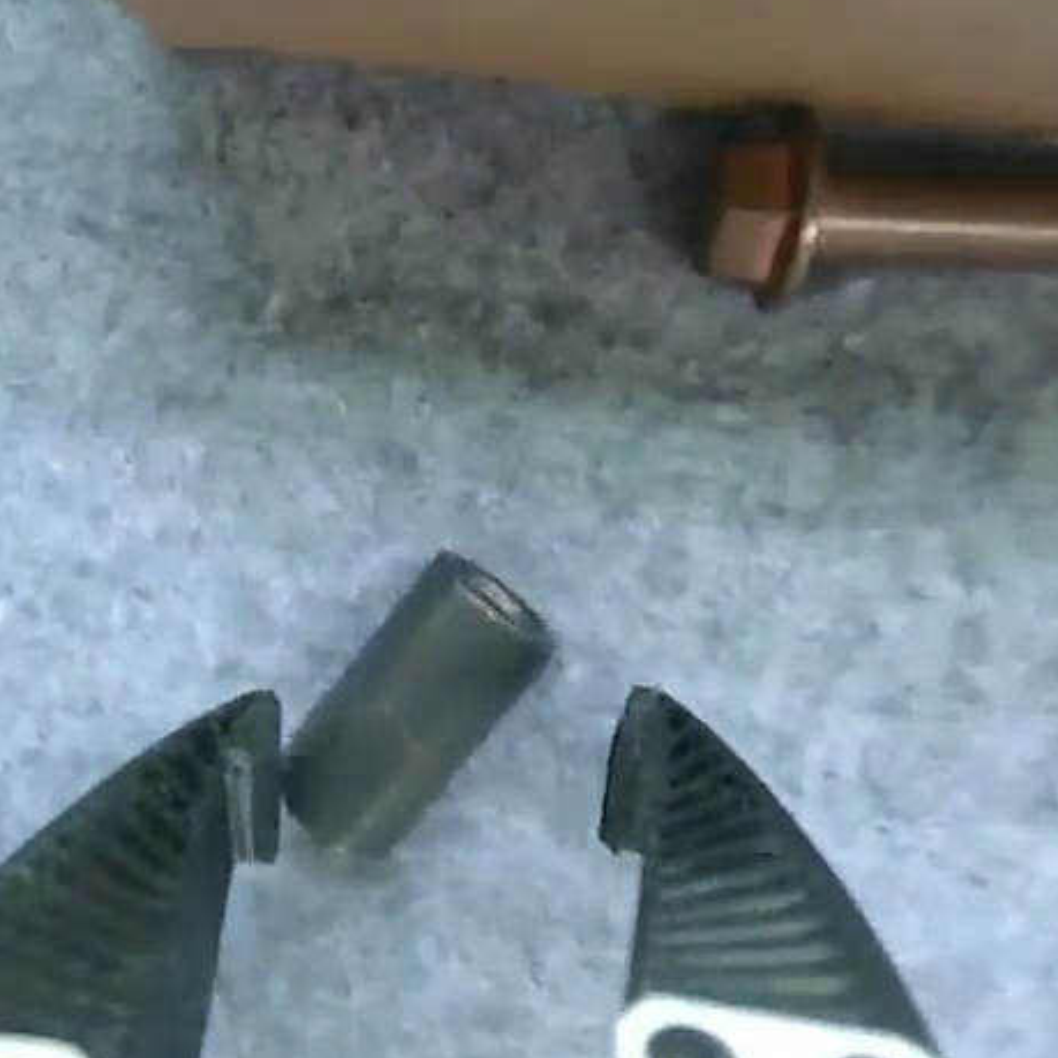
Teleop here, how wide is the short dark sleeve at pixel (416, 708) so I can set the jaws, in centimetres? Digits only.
1.9
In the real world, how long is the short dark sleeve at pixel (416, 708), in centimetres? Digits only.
4.0
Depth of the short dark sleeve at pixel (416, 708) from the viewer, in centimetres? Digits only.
12.8
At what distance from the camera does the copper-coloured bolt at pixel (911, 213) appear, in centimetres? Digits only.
11.8
